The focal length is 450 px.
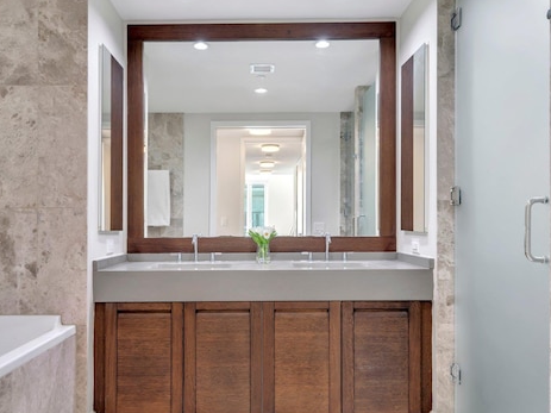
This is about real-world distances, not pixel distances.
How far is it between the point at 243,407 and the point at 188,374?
35 centimetres

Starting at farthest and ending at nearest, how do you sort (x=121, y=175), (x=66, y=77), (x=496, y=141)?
(x=121, y=175)
(x=66, y=77)
(x=496, y=141)

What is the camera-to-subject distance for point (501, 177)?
1.92m

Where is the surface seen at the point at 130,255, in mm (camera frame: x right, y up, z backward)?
(-968, -325, -2926)

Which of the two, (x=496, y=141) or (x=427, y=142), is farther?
(x=427, y=142)

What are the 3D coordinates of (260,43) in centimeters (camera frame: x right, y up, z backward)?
(-11, 109, -302)

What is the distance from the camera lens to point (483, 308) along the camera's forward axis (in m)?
2.05

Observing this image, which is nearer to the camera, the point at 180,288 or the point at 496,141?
the point at 496,141

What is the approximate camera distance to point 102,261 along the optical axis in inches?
96.8

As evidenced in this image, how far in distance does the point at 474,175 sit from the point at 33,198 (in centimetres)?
222

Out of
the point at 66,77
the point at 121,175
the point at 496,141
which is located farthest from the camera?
the point at 121,175

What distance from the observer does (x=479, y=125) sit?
6.97ft

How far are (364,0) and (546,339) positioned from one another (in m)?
2.10

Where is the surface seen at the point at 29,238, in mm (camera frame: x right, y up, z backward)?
(-1296, -169, -2294)

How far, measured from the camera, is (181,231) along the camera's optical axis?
300cm

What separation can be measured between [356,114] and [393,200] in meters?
0.64

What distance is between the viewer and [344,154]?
310cm

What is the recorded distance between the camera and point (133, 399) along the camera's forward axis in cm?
237

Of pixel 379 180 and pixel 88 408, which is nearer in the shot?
pixel 88 408

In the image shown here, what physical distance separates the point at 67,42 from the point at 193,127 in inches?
38.5

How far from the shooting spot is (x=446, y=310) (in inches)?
93.6

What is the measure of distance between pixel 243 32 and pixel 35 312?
2131 mm

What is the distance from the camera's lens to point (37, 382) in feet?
6.12
